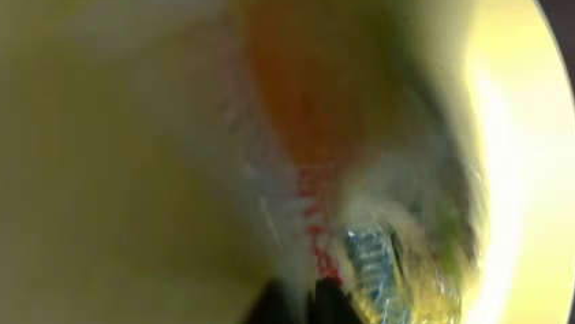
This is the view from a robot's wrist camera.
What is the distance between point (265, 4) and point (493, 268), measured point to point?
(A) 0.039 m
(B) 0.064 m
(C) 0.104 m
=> (C) 0.104 m
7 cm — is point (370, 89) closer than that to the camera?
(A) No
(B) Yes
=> (A) No
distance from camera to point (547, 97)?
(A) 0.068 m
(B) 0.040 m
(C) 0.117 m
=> (C) 0.117 m
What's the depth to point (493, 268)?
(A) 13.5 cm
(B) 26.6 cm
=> (A) 13.5 cm
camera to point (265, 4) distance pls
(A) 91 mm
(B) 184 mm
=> (A) 91 mm
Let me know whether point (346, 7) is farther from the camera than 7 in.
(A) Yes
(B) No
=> (B) No
